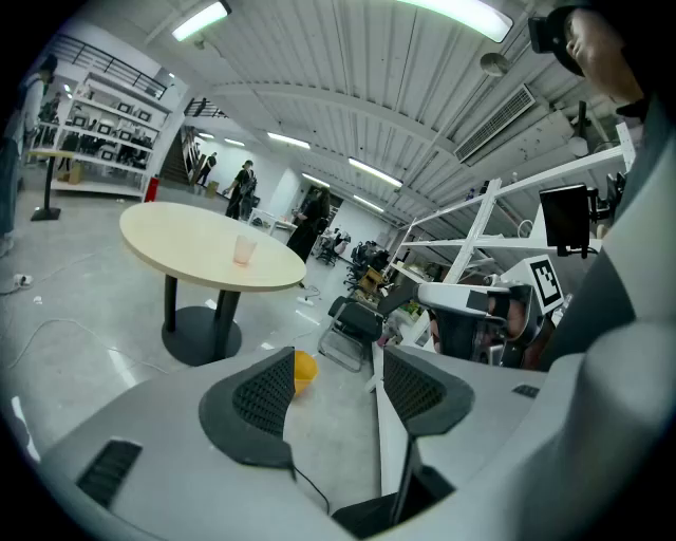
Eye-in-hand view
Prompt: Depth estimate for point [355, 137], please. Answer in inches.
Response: Point [355, 137] sits about 106.7 in away.

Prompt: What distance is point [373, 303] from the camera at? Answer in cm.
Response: I'd estimate 196.2 cm.

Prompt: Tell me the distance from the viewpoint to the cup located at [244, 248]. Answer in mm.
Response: It's roughly 538 mm from the lens.

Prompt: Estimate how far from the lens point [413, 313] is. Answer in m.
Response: 1.734 m.

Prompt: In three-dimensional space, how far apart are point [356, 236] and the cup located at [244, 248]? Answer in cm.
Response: ~509.5 cm

